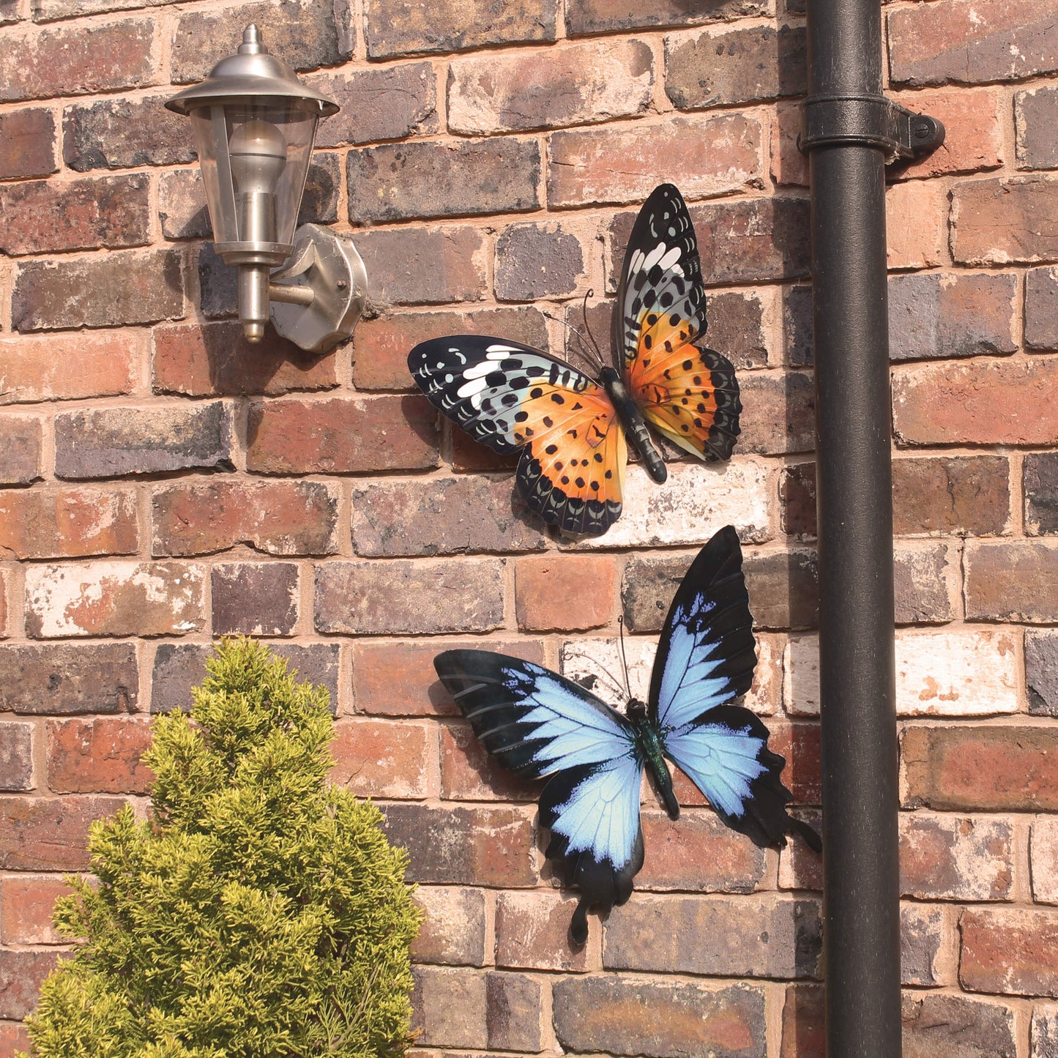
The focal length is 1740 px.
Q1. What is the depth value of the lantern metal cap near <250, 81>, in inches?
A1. 61 inches

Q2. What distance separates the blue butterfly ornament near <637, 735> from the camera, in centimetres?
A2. 163 centimetres

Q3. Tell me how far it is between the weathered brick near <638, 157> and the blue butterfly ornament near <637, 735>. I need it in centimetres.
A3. 55 centimetres

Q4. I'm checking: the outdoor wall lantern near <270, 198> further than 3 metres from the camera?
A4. nope

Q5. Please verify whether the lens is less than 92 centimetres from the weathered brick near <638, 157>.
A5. nope

